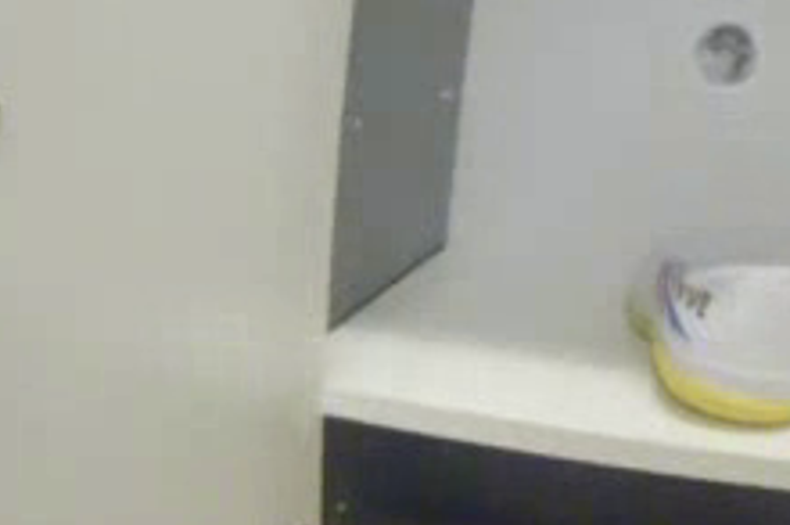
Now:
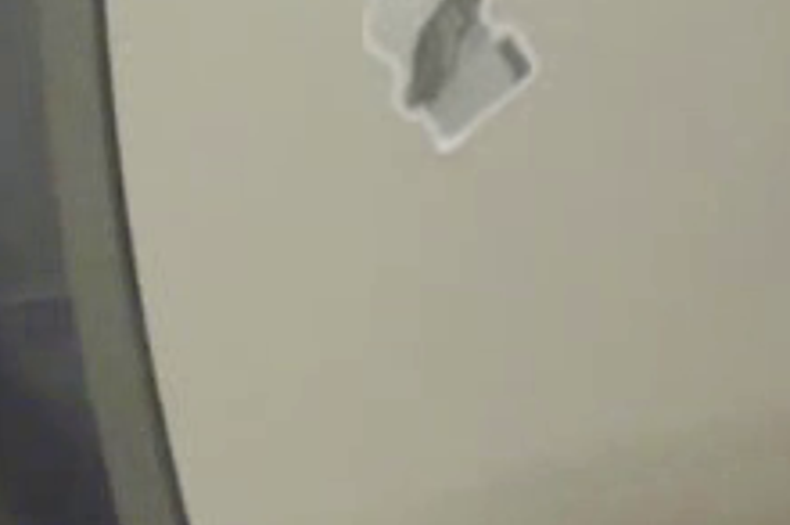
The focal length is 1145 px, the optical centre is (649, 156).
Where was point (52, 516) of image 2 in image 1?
hidden
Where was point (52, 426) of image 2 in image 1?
hidden
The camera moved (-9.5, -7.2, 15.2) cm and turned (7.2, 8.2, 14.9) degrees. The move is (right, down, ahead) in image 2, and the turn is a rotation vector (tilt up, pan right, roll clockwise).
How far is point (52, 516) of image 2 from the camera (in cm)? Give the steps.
Match in image 1: hidden, so can't triangulate
Depth ~ 78.5 cm
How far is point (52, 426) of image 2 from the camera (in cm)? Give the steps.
Match in image 1: hidden, so can't triangulate
Depth ~ 79.5 cm
